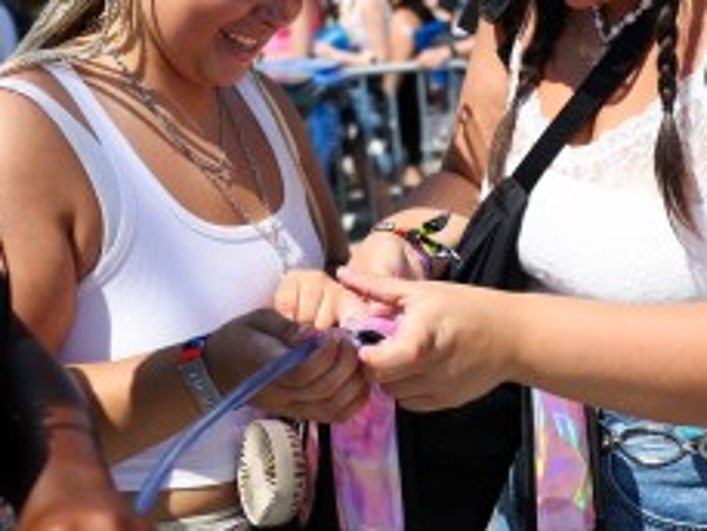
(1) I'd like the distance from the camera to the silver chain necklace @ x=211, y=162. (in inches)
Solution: Around 50.0 in.
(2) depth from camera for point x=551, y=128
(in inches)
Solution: Around 47.4 in.
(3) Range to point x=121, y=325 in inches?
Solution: Around 46.3 in.
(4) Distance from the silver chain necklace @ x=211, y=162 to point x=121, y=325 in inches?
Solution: Around 6.0 in.
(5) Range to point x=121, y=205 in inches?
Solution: Around 45.9 in.
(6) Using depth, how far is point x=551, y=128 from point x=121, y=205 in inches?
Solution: Around 11.7 in.
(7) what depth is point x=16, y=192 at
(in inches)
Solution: Around 43.8 in.
